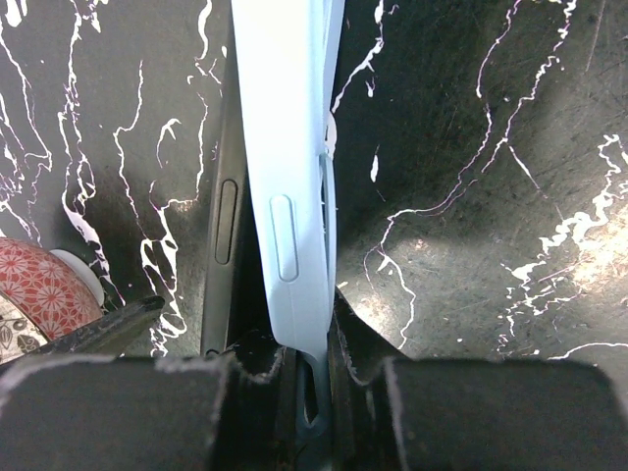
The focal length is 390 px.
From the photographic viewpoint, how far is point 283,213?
70 mm

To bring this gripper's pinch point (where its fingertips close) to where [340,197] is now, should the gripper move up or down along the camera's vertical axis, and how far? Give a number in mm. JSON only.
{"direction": "up", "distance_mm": 36}

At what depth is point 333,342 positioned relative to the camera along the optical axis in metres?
0.089

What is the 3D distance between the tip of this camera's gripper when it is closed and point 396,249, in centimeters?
3.8

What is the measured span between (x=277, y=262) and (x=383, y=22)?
0.285ft

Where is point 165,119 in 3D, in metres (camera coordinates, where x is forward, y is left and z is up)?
(0.164, 0.066, 0.052)

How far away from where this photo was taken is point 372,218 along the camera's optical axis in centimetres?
15.3

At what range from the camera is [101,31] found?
153mm

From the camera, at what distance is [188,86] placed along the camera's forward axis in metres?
0.152

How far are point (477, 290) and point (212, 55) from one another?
0.448ft

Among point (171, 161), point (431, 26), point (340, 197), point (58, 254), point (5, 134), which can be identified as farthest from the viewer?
point (58, 254)

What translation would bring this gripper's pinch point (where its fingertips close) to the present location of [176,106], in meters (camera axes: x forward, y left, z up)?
(0.010, 0.057, 0.075)

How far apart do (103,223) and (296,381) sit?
175 mm

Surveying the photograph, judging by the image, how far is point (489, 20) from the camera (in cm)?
10.7

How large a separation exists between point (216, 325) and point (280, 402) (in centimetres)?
2.6

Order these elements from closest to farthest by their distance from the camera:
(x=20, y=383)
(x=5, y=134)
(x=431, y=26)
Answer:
(x=20, y=383), (x=431, y=26), (x=5, y=134)

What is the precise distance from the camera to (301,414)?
9.5 centimetres

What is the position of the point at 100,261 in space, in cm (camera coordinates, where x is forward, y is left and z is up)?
(23.7, 13.5, -1.4)

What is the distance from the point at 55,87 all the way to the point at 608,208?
23.1 centimetres

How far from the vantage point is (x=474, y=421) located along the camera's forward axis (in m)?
0.030

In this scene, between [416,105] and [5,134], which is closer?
[416,105]

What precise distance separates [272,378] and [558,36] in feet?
0.376

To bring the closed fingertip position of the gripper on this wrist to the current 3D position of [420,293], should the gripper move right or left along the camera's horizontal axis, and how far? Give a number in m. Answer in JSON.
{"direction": "right", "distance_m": 0.045}

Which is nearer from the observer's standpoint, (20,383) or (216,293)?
(20,383)

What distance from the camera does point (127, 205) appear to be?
20.2 cm

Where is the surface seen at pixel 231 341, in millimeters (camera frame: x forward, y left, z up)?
(89, 20, -24)

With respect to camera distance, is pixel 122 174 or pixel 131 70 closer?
pixel 131 70
